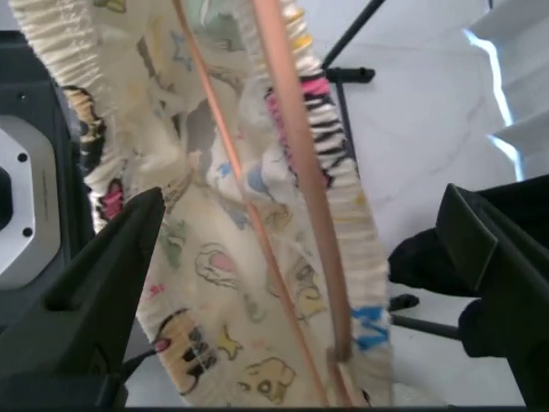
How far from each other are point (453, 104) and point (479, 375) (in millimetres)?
916

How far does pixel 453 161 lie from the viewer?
1279 millimetres

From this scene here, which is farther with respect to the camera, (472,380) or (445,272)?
(472,380)

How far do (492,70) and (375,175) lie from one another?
0.70m

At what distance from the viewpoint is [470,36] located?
4.588 feet

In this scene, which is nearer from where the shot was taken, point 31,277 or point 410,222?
point 31,277

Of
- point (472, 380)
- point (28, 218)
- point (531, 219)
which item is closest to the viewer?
point (28, 218)

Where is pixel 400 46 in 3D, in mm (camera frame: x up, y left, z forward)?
(559, -442, 1290)

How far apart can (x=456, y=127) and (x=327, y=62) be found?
568 millimetres

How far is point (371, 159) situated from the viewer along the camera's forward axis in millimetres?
1180

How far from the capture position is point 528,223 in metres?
0.53

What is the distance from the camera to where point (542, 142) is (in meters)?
1.28

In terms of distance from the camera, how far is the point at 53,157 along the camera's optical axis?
31.3cm

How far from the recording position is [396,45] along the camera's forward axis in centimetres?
128.4

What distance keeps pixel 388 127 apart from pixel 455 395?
0.87 m

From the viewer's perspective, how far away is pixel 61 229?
0.31 m

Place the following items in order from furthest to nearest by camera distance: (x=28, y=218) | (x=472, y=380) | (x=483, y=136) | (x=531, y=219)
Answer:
(x=483, y=136) → (x=472, y=380) → (x=531, y=219) → (x=28, y=218)

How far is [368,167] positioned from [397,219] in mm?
187

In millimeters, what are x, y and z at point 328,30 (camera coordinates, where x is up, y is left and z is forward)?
(574, -177, 1205)

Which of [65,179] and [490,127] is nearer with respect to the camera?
[65,179]

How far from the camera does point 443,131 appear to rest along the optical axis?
1286 mm

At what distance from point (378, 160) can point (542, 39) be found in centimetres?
73.3

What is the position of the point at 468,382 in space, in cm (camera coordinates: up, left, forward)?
(-55.5, -60.9, 115.0)
